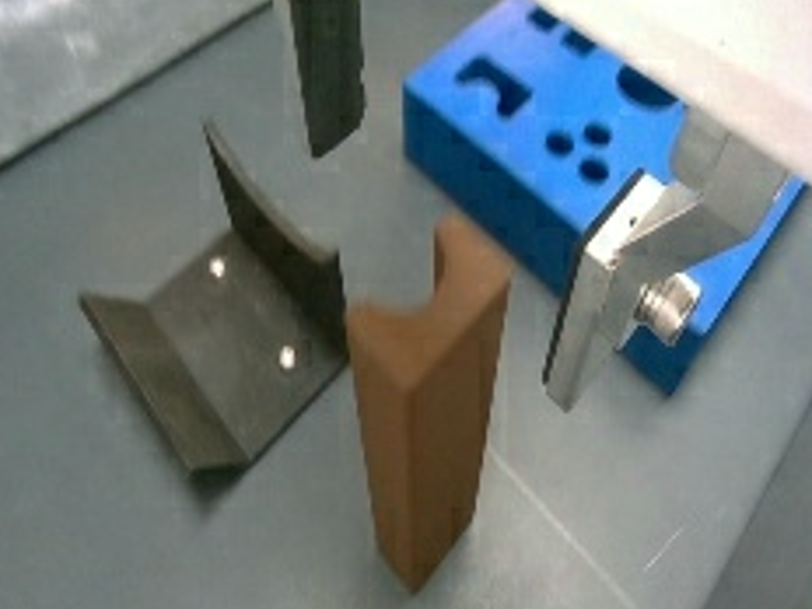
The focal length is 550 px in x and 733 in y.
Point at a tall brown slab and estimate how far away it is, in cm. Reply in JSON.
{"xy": [425, 379], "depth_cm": 15.7}
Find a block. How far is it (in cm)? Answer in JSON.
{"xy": [530, 127], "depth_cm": 35.4}
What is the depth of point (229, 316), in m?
0.345
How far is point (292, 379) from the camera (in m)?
0.325
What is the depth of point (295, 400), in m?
0.319
